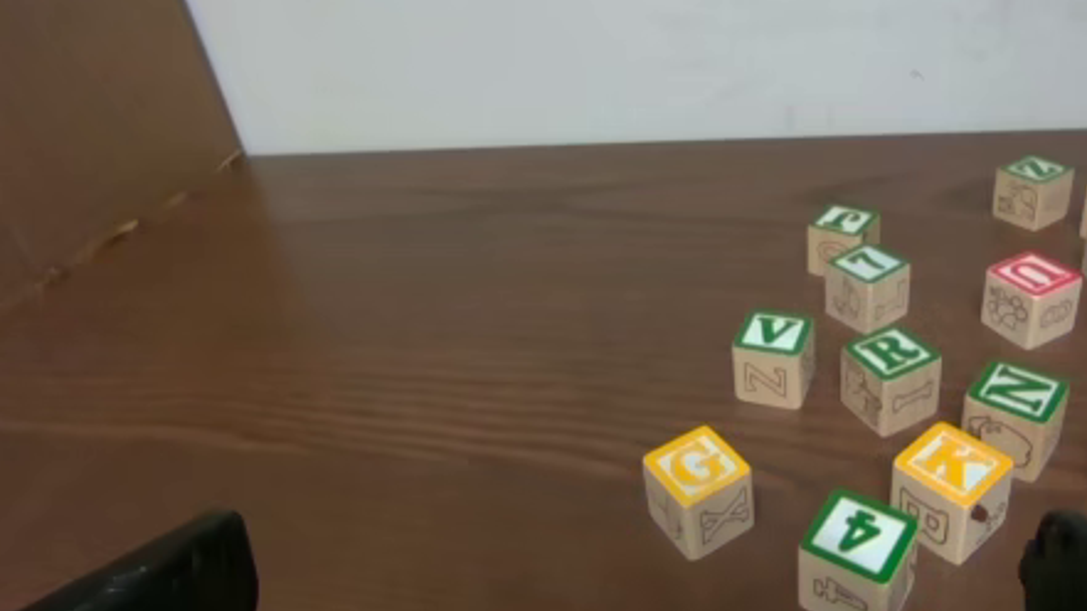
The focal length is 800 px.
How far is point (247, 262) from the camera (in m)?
0.55
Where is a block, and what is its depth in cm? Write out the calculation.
Pixel: (952, 469)
Endpoints: (910, 445), (995, 530)
Size in the image = sqrt((995 - 910)^2 + (530 - 445)^2) = 120 px
True size: about 4.1 cm
Distance from the camera = focal length * true size / size in the image = 800 * 4.1 / 120 = 27.3 cm
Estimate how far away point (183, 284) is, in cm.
53.1
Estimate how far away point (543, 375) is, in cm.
39.7
